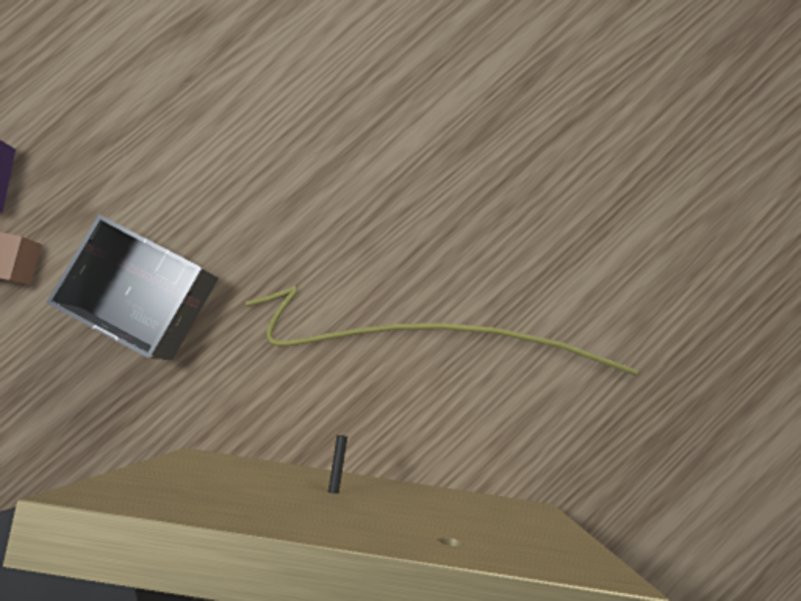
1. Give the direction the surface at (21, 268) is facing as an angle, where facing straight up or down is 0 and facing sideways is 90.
roughly 89°
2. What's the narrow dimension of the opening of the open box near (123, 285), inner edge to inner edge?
roughly 0.051 m
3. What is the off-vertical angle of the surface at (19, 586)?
roughly 90°
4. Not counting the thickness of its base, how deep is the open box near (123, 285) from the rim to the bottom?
roughly 0.031 m
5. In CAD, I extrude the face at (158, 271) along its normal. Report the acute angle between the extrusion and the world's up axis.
roughly 0°
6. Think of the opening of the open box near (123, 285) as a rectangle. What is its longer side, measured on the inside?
roughly 0.061 m
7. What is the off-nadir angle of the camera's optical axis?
roughly 7°
